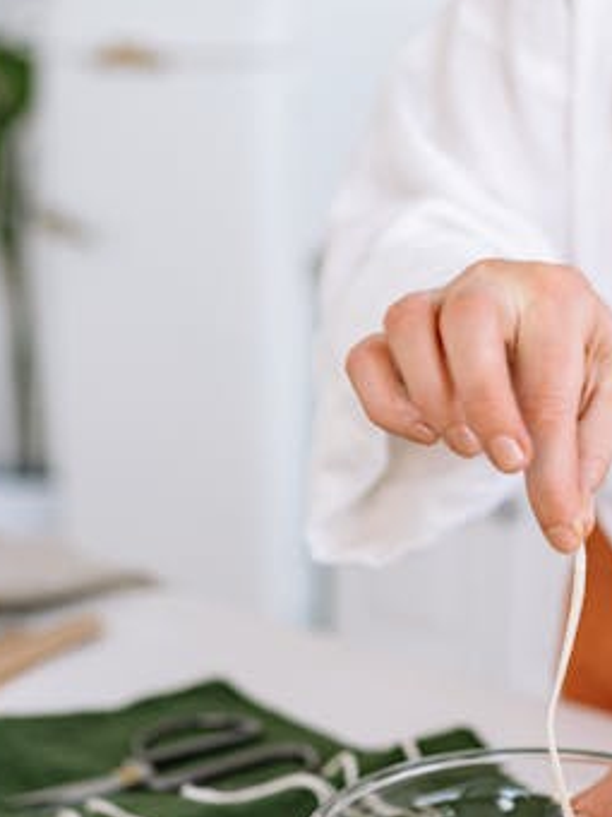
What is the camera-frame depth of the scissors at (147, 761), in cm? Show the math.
Opposite edges: (13, 796), (318, 751)
Actual size across the view ≈ 17.2 cm
Size in pixels = √((318 - 13)² + (796 - 751)²) = 308 px
Focal length ≈ 1710 px
Depth = focal length × actual size / size in pixels = 1710 × 17.2 / 308 = 95.5 cm
